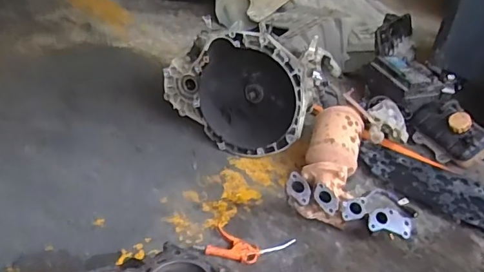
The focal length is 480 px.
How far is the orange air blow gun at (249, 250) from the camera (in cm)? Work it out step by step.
Endpoints: (217, 228), (296, 240)
True size ≈ 18.5 cm
Size in the image = √((296 - 217)² + (240 - 228)²) = 80 px
Distance from the camera = focal length · true size / size in the image = 480 · 18.5 / 80 = 111.0 cm
